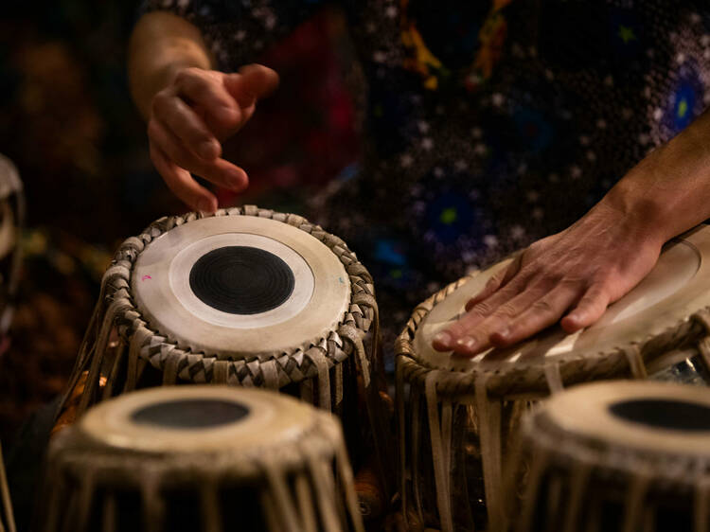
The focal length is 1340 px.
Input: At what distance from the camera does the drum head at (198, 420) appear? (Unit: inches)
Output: Along the camera's viewing axis, the drum head at (198, 420) is 27.3 inches out.
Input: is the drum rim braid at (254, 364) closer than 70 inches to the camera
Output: Yes
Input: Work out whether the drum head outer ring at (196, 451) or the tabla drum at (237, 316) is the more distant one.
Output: Between the drum head outer ring at (196, 451) and the tabla drum at (237, 316), the object deeper in the scene is the tabla drum.
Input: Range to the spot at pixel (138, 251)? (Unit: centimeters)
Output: The camera sees the spot at pixel (138, 251) at a depth of 92.4 centimeters.
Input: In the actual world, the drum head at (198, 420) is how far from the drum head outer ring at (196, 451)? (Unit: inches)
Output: A string stretched from the drum head at (198, 420) to the drum head outer ring at (196, 451) would measure 1.3 inches.
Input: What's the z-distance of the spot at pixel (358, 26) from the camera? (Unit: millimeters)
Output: The estimated depth of the spot at pixel (358, 26) from the camera is 1154 millimeters.
